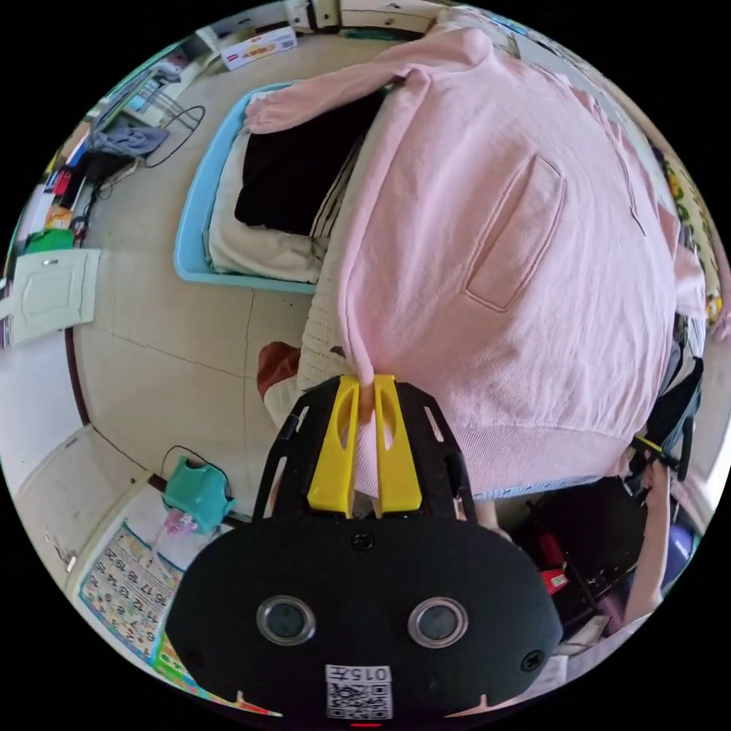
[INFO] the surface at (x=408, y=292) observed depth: 0.143 meters
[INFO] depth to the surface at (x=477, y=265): 0.128 meters
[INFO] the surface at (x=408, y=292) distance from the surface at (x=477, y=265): 0.054 meters
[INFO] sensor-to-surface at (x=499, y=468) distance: 0.173 meters
